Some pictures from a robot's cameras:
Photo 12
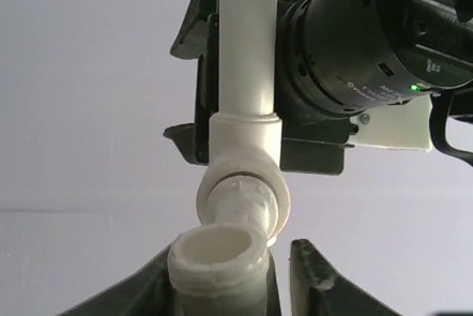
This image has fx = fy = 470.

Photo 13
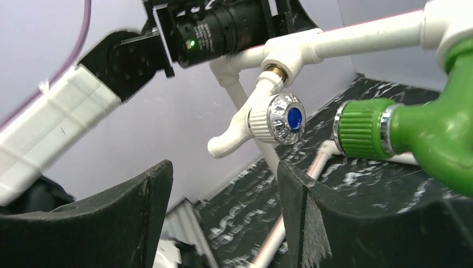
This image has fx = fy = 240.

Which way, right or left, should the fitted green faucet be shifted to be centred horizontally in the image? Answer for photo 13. Left
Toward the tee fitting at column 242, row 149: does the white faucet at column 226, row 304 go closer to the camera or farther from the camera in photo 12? Farther
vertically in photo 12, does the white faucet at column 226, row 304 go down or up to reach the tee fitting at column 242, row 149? Up
